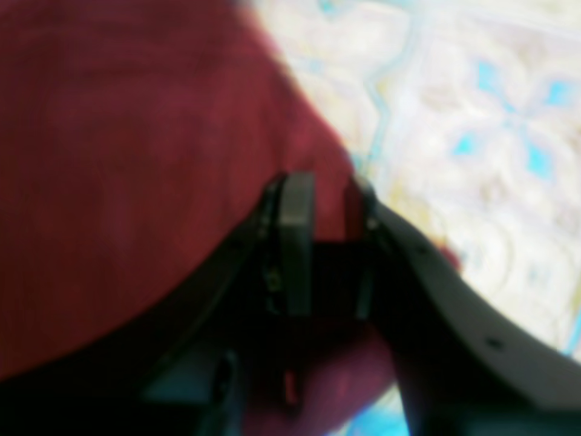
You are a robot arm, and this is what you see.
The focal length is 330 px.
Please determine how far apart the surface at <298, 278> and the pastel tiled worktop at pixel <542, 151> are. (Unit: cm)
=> roughly 13.1 cm
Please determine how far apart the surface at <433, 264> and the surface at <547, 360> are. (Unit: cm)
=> roughly 2.9 cm
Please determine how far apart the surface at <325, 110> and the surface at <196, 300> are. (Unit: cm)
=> roughly 11.3 cm
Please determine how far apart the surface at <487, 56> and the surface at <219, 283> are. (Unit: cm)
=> roughly 15.8 cm
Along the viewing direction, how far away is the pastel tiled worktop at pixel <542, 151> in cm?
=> roughly 14.1 cm
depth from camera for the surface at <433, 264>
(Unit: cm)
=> roughly 7.3 cm
